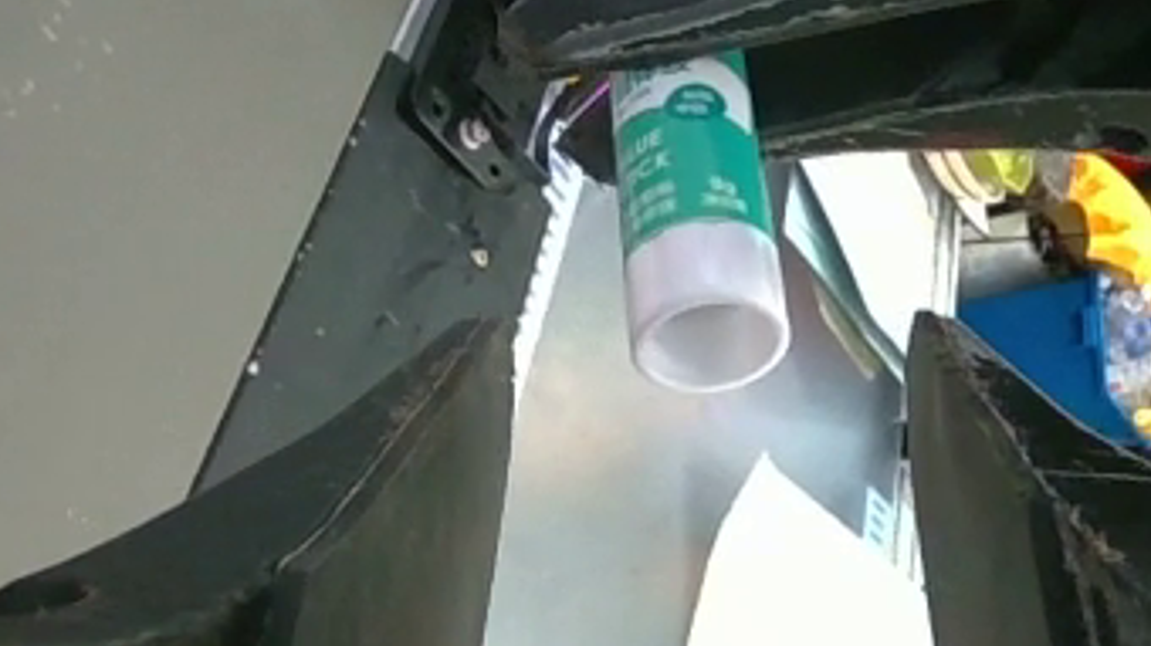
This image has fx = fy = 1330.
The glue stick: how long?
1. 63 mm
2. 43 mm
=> 2. 43 mm
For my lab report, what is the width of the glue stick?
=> 18 mm
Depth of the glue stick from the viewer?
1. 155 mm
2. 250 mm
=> 1. 155 mm
